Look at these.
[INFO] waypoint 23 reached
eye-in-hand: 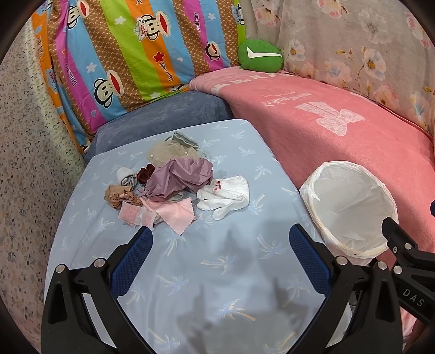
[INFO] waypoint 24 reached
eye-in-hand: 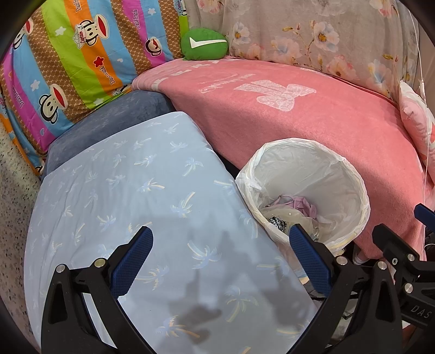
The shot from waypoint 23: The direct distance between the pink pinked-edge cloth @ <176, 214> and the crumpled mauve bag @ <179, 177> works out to 7.1 cm.
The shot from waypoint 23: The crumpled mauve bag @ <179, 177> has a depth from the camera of 29.0 cm.
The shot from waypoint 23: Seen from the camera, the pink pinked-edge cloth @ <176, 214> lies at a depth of 30.0 cm.
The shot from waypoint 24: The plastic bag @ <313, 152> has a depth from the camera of 34.0 cm.
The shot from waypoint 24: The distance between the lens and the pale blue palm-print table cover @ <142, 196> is 29.6 cm.
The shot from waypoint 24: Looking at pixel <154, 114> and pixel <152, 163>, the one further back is pixel <154, 114>.
